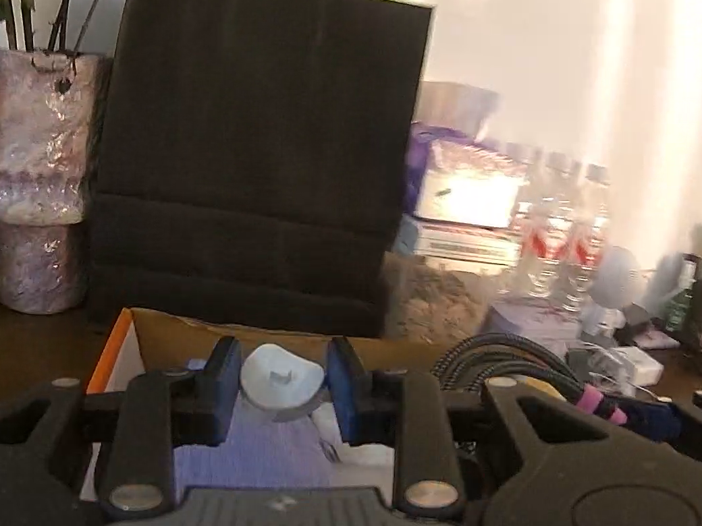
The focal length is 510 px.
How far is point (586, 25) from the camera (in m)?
0.505
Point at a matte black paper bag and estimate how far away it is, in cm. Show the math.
Location: (262, 154)
Edge pixels: (109, 88), (407, 135)
Span in pixels = sqrt((407 - 109)^2 + (135 - 88)^2) = 302 px
Physical span ≈ 24.7 cm
Distance from the camera = focal length * physical span / span in pixels = 510 * 24.7 / 302 = 41.7 cm
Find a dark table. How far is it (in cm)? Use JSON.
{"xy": [19, 343], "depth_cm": 38.6}
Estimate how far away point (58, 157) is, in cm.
39.1
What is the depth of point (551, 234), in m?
0.524
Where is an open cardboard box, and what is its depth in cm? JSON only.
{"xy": [127, 336], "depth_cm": 31.9}
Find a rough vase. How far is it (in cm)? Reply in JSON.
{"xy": [36, 181], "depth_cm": 38.7}
